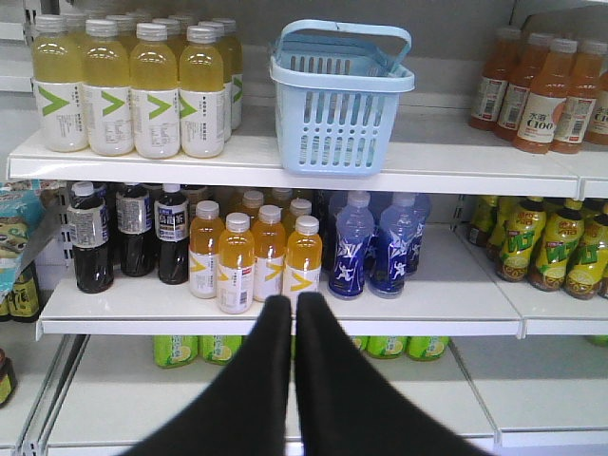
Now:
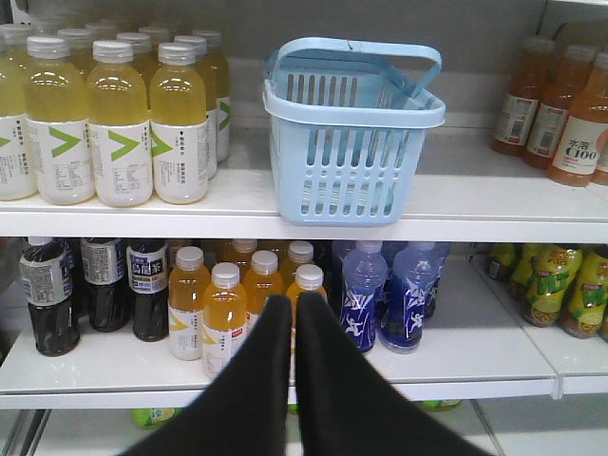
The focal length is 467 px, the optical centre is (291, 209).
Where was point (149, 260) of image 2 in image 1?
[173, 212]
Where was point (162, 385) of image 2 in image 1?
[184, 316]
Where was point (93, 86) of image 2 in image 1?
[136, 60]
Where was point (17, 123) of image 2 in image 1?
[75, 89]
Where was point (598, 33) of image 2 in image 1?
[564, 24]
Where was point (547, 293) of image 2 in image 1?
[517, 250]
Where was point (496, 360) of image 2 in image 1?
[469, 306]
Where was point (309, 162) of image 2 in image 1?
[305, 121]
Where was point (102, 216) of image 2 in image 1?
[139, 165]
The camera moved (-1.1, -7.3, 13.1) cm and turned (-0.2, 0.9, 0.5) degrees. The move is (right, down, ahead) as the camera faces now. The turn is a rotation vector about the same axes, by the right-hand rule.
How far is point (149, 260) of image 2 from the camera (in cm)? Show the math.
Match in image 1: (173, 212)
Lens distortion: small
With the camera's turn undone = (173, 212) rotated by (0.2, -0.9, -0.5) degrees = (165, 211)
Disparity in y = 211 - 260 = -49 px
Pixels from centre = 211 - 209 = 2 px
Depth = (focal length * move down - pixels from centre * move ahead) / disparity = (467 * (-7.3) - 2 * 13.1) / (-49) = (-3409.1 - 26.2) / (-49) = -3435.3 / (-49) = 70.1 cm
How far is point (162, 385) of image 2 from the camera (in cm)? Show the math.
Match in image 1: (184, 316)
Lens distortion: small
With the camera's turn undone = (184, 316) rotated by (0.2, -0.9, -0.5) degrees = (177, 316)
Disparity in y = 316 - 385 = -69 px
Pixels from centre = 316 - 209 = 107 px
Depth = (focal length * move down - pixels from centre * move ahead) / disparity = (467 * (-7.3) - 107 * 13.1) / (-69) = (-3409.1 - 1401.7) / (-69) = -4810.8 / (-69) = 69.7 cm
